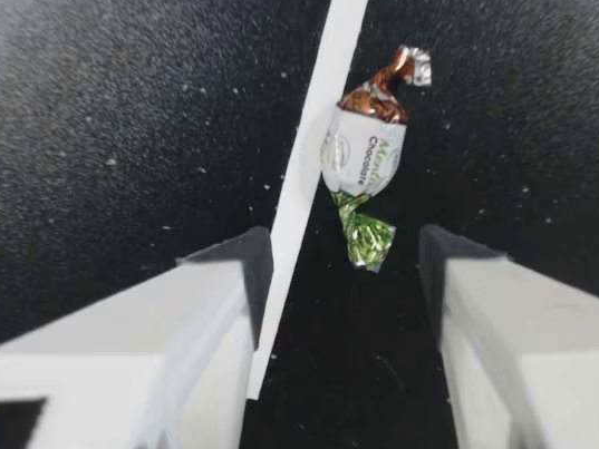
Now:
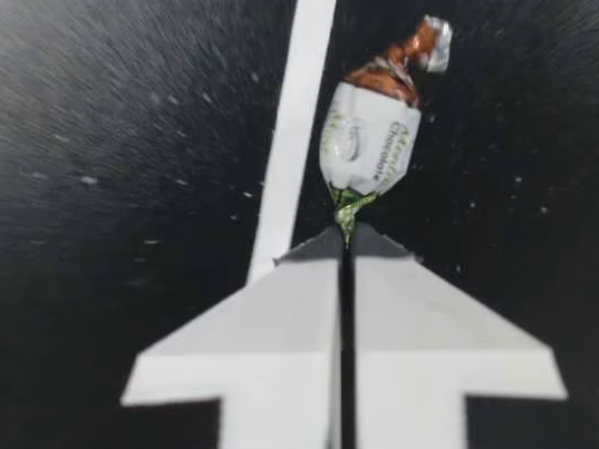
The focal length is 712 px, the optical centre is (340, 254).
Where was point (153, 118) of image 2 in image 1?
[181, 106]
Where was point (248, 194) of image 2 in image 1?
[267, 186]
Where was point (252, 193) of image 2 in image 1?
[271, 185]
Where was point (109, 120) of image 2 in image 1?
[139, 105]
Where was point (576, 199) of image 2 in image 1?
[578, 214]
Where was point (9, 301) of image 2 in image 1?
[18, 279]
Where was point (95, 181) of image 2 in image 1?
[117, 162]
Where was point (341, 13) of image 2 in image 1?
[369, 21]
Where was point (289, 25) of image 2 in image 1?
[319, 27]
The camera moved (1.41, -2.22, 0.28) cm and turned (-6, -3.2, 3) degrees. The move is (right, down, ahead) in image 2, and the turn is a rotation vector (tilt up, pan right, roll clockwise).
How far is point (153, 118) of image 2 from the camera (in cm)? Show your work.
Same point in image 1: (181, 106)
Lens distortion: small
Corrected for the turn = (181, 106) rotated by (6, 3.2, -3) degrees = (209, 36)
Shift in y = 36 - 118 = -82 px
Pixels from centre = 36 - 254 = -218 px
Depth = (focal length * move down - pixels from centre * move ahead) / shift = (712 * (-2.22) - (-218) * 0.28) / (-82) = (-1580.64 - (-61.04)) / (-82) = -1519.6 / (-82) = 18.5 cm
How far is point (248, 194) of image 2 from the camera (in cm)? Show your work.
Same point in image 1: (267, 186)
Lens distortion: small
Corrected for the turn = (267, 186) rotated by (6, 3.2, -3) degrees = (301, 113)
Shift in y = 113 - 194 = -81 px
Pixels from centre = 113 - 254 = -141 px
Depth = (focal length * move down - pixels from centre * move ahead) / shift = (712 * (-2.22) - (-141) * 0.28) / (-81) = (-1580.64 - (-39.48)) / (-81) = -1541.16 / (-81) = 19.0 cm
